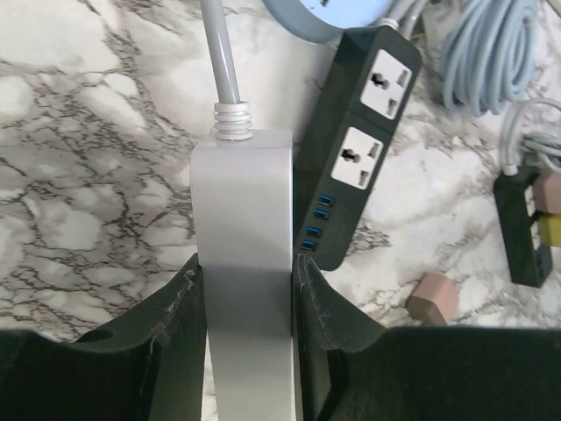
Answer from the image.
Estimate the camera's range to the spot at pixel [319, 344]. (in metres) 0.065 metres.
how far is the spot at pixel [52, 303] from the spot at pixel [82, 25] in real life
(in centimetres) 14.4 centimetres.
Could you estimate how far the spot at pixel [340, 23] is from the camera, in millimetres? 247 millimetres.
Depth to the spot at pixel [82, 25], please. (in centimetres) 18.9 centimetres.
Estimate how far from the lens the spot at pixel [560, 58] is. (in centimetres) 51.7 centimetres.
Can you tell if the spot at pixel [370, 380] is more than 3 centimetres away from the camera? Yep.
